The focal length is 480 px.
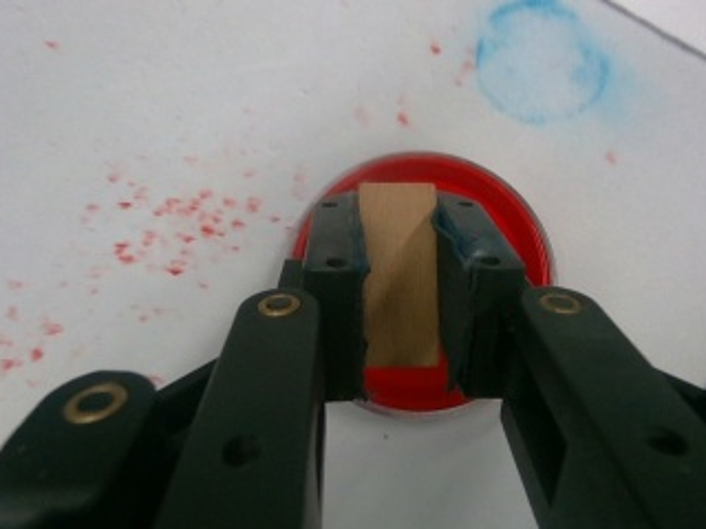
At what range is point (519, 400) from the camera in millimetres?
80

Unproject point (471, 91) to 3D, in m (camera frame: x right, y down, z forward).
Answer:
(0.041, -0.060, 0.165)

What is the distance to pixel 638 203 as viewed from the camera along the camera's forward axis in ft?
0.502

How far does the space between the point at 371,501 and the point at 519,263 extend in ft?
0.316

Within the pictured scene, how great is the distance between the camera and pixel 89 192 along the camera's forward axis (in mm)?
170

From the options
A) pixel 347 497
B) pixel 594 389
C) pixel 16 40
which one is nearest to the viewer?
pixel 594 389

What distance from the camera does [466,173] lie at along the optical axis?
144mm

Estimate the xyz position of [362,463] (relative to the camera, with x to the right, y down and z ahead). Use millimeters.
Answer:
(3, 60, 145)

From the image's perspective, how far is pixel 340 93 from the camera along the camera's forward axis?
0.556ft

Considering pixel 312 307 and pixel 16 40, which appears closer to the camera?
pixel 312 307

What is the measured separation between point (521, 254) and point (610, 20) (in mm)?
96

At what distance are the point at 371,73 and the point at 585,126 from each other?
76mm

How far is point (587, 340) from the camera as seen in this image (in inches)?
2.69

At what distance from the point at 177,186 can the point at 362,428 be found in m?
0.103

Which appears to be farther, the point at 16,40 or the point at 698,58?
the point at 16,40

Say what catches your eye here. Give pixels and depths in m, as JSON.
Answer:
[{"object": "shallow round red ink dish", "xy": [501, 203], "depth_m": 0.142}, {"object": "small wooden stamp", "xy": [400, 274], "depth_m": 0.101}]

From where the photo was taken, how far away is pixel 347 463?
145 millimetres

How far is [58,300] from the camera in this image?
164 mm
